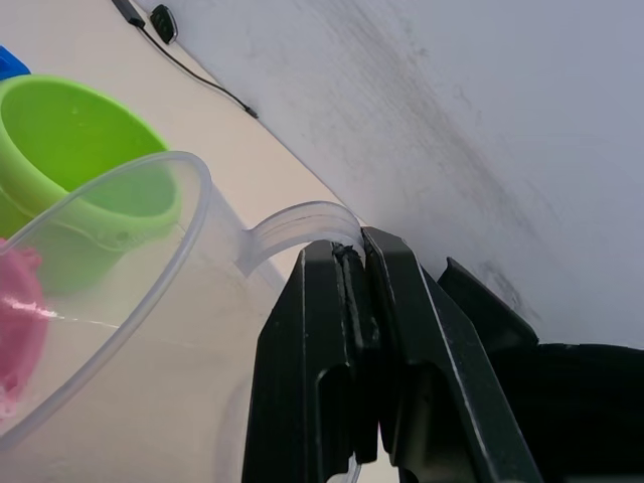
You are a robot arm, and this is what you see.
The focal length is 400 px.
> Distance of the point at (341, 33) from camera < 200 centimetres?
yes
